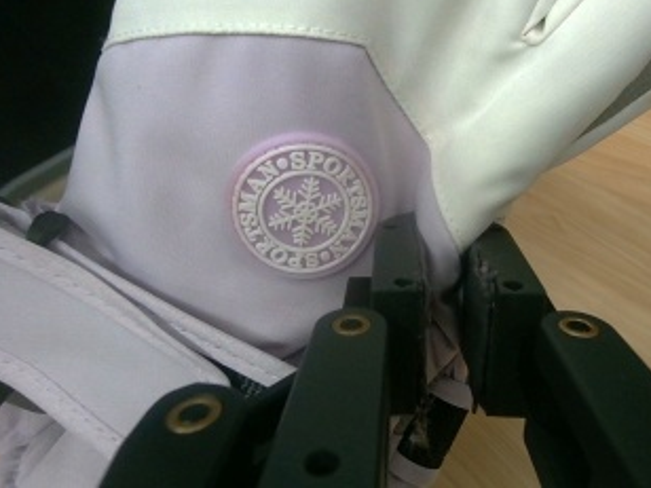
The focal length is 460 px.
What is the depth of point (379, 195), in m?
0.098
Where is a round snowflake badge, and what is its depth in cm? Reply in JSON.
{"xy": [305, 208], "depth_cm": 9.4}
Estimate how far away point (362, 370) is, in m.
0.060
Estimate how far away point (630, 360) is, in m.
0.061
